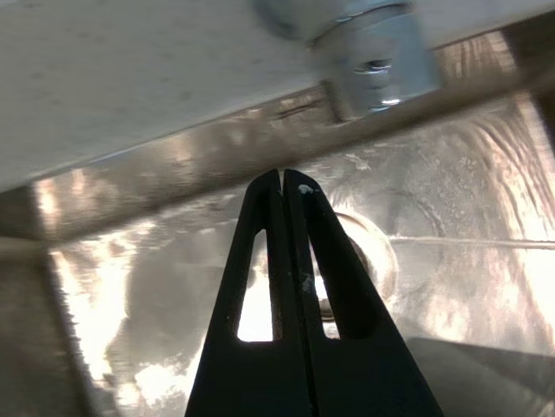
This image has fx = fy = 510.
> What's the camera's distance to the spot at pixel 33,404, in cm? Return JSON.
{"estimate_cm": 35.9}
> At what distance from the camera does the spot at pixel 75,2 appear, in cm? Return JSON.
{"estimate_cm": 24.1}
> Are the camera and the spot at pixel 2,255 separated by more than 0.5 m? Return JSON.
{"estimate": false}
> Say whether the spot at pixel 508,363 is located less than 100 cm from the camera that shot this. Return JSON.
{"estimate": true}
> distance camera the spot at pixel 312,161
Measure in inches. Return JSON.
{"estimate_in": 17.8}
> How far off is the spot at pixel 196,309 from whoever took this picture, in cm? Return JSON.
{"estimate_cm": 43.5}
